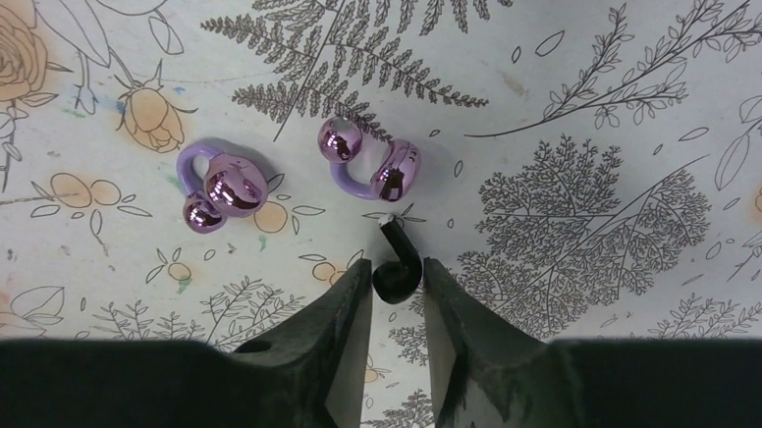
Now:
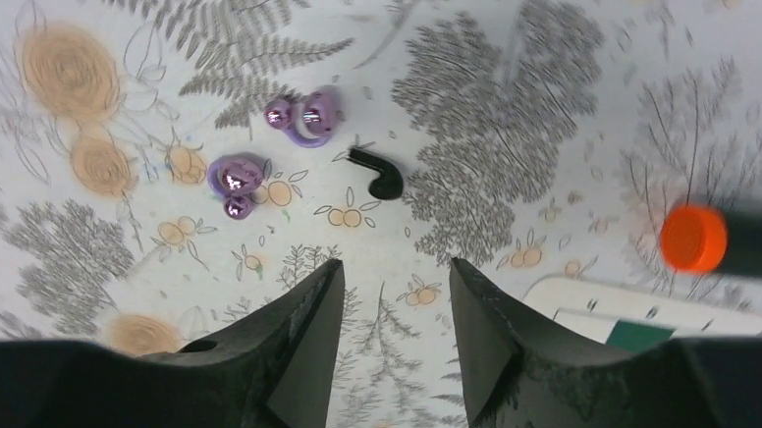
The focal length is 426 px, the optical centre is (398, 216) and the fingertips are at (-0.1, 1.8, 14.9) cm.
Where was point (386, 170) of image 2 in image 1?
[409, 267]
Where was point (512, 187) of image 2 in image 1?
[522, 322]
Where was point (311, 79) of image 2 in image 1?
[405, 116]
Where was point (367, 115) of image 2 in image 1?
[440, 190]
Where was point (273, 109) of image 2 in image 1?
[338, 133]
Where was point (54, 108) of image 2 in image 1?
out of view
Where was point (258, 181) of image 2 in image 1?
[258, 204]
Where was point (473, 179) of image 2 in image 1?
[496, 300]
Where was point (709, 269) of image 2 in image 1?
out of view
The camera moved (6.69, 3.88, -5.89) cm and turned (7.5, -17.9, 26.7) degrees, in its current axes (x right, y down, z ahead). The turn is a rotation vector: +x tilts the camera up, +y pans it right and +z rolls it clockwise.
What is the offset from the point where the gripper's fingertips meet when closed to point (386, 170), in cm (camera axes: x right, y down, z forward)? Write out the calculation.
Same point in image 1: (409, 267)
Lens distortion: small
Corrected for the turn = (409, 267) rotated by (-7.5, 17.9, -26.7) degrees = (583, 285)
Parallax in x = 583 - 386 = 197 px
Pixels from centre = 583 - 398 = 185 px
Depth = (focal length * move right - pixels from centre * move ahead) / parallax = (426 * 6.69 - 185 * (-5.89)) / 197 = (2849.94 - (-1089.65)) / 197 = 3939.59 / 197 = 20.0 cm
Right of the camera = (x - centre x) * depth / focal length = (386 - 398) * 20.0 / 426 = -0.6 cm
Down from the camera = (y - centre y) * depth / focal length = (170 - 216) * 20.0 / 426 = -2.2 cm
From the fingertips = (right, down, depth) - fingertips = (-0.6, -2.2, 20.0) - (-0.1, 1.8, 14.9) = (-0.5, -4.0, 5.1) cm
Is that point where the fingertips would close? no
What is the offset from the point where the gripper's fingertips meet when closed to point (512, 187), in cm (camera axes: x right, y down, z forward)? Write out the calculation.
Same point in image 1: (522, 322)
Lens distortion: small
Corrected for the turn = (522, 322) rotated by (-7.5, 17.9, -26.7) degrees = (750, 289)
Parallax in x = 750 - 512 = 238 px
Pixels from centre = 750 - 398 = 352 px
Depth = (focal length * move right - pixels from centre * move ahead) / parallax = (426 * 6.69 - 352 * (-5.89)) / 238 = (2849.94 - (-2073.28)) / 238 = 4923.22 / 238 = 20.7 cm
Right of the camera = (x - centre x) * depth / focal length = (512 - 398) * 20.7 / 426 = 5.5 cm
Down from the camera = (y - centre y) * depth / focal length = (187 - 216) * 20.7 / 426 = -1.4 cm
From the fingertips = (right, down, depth) - fingertips = (5.5, -1.4, 20.7) - (-0.1, 1.8, 14.9) = (5.6, -3.2, 5.8) cm
Is that point where the fingertips would close? no
